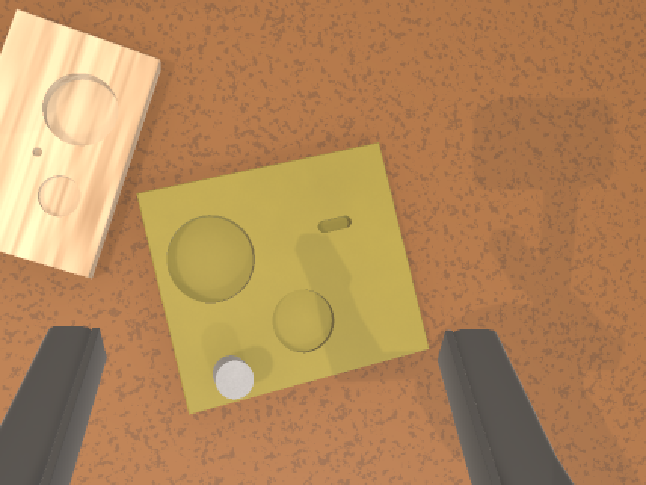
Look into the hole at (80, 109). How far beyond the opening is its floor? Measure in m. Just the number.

0.009

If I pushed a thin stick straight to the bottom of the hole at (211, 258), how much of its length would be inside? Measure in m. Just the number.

0.008

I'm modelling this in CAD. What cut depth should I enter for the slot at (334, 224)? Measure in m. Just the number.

0.006

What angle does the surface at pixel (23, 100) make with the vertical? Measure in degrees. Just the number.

90

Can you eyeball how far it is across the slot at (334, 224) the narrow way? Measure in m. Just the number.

0.006

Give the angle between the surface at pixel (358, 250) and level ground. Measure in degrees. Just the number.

0

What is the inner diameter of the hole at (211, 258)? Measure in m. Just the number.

0.041

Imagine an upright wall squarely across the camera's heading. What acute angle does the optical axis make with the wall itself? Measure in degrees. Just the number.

15

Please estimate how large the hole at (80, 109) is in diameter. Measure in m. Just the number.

0.033

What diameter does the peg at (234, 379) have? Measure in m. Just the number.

0.017

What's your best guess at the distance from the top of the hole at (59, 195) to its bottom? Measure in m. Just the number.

0.004

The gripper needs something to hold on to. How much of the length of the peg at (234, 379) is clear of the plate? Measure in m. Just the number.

0.021

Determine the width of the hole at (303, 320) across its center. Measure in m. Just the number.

0.030

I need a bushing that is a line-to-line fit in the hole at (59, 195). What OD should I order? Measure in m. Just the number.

0.018

